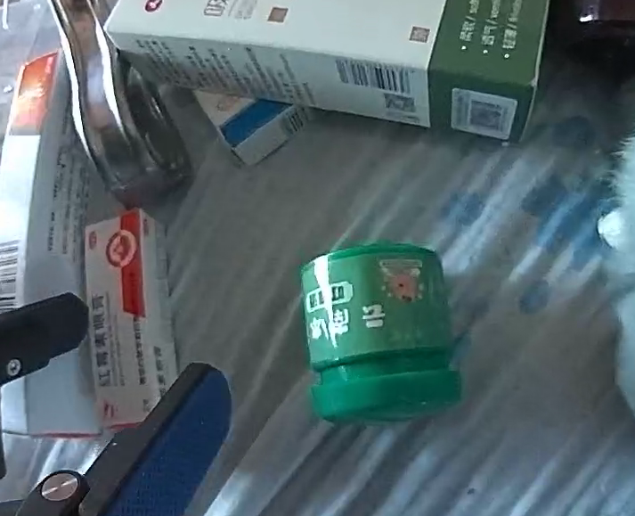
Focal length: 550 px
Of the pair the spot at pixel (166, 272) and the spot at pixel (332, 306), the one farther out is the spot at pixel (166, 272).
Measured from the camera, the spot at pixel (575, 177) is 14.9cm away.
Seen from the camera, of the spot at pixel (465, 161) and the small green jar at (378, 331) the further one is the spot at pixel (465, 161).
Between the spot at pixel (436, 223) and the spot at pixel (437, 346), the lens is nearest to the spot at pixel (437, 346).
